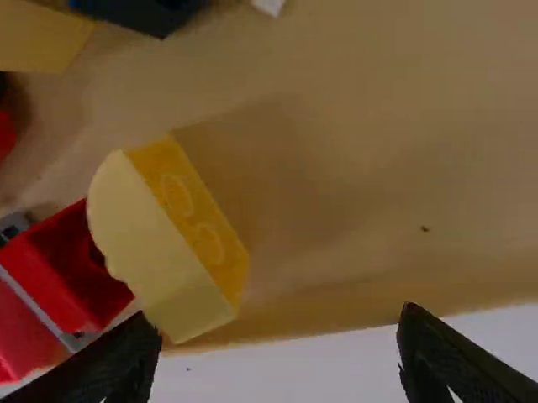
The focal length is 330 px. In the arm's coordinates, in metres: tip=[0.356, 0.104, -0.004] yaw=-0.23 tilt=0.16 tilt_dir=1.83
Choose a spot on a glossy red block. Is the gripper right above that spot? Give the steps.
Glossy red block: at (81, 269)
Spot straight below the gripper: (281, 287)
Gap right in the image ≈ -0.053 m
Gap up in the image ≈ 0.019 m
Image right, in the arm's axes = (cos(yaw), sin(yaw)) = (cos(-0.23), sin(-0.23)) = (0.974, -0.228)
Image up, in the arm's axes = (-sin(yaw), cos(yaw)) = (0.228, 0.974)
Move = gap right × image right + gap up × image up = -0.053 × (0.974, -0.228) + 0.019 × (0.228, 0.974) = (-0.047, 0.031) m
Goal = tip + move = (0.356, 0.104) + (-0.047, 0.031) = (0.309, 0.135) m
Length of the move = √((-0.047)² + 0.031²) = 0.056 m
Lined up (within 0.02 m)? 0.056 ≥ 0.02, so no
